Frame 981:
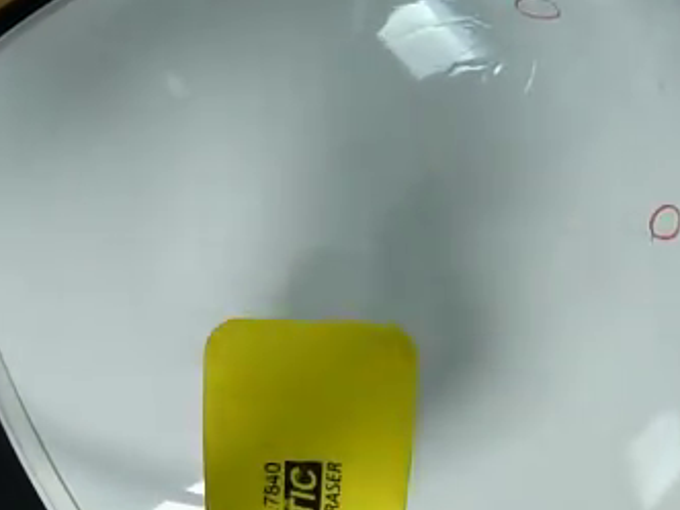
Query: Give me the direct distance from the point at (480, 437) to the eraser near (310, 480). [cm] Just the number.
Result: 11.6
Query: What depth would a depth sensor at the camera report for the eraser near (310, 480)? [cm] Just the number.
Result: 7.9
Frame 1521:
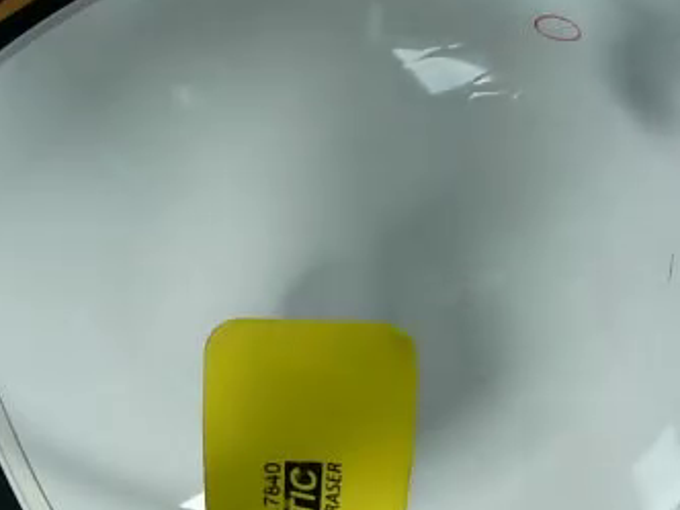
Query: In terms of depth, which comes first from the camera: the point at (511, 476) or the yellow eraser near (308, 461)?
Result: yellow eraser near (308, 461)
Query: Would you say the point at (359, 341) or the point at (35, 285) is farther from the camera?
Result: point at (35, 285)
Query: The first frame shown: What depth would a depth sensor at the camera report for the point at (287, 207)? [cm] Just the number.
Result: 18.3
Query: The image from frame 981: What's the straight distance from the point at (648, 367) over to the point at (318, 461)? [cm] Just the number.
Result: 20.0
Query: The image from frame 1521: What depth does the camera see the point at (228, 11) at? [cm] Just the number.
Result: 20.5
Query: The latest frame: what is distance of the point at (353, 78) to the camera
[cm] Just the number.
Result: 19.7
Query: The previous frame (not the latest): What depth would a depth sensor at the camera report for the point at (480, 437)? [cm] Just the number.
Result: 16.8
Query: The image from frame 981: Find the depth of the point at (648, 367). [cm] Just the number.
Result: 18.4
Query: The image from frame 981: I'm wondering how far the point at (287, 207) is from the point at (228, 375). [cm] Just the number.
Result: 10.9
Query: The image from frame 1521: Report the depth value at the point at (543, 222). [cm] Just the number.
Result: 18.5
